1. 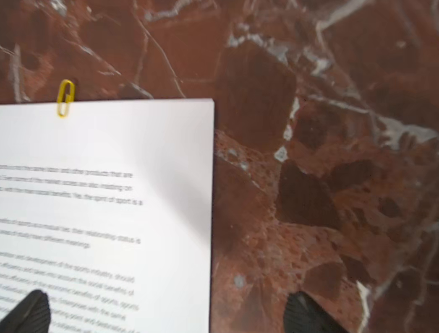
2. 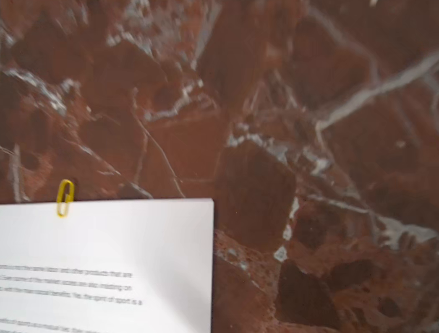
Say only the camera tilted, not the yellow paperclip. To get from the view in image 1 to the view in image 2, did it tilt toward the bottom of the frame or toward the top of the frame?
toward the top of the frame
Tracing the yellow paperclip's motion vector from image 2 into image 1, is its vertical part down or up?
up
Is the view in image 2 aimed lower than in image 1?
no
